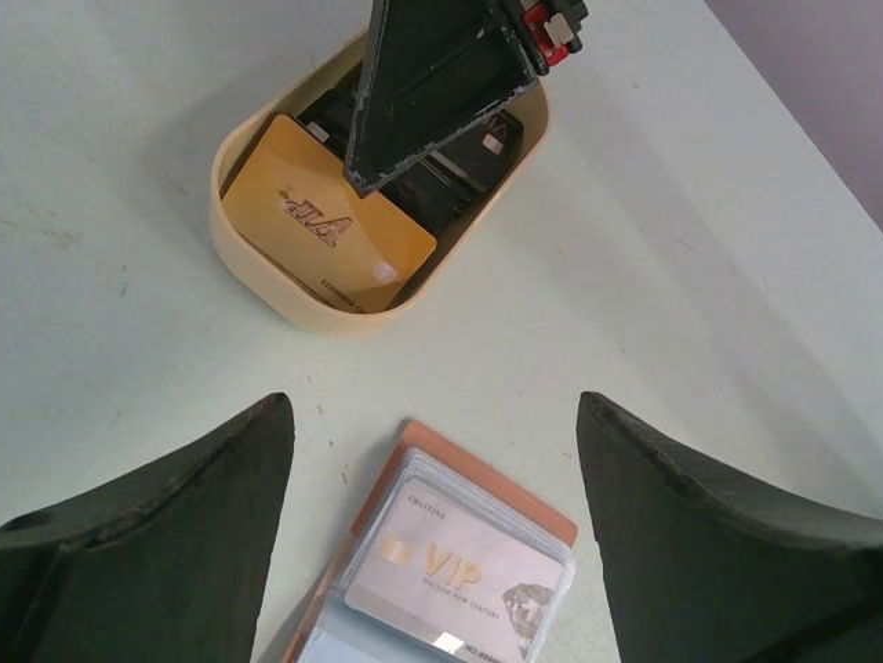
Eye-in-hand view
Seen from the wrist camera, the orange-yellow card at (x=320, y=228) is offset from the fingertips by 4.8 centimeters left.
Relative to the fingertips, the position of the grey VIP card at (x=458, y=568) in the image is lower.
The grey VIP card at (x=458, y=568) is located 13.3 centimeters from the end effector's fingertips.
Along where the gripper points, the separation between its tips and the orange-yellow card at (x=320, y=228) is 11.1 centimeters.
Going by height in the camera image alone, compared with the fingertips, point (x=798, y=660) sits lower.
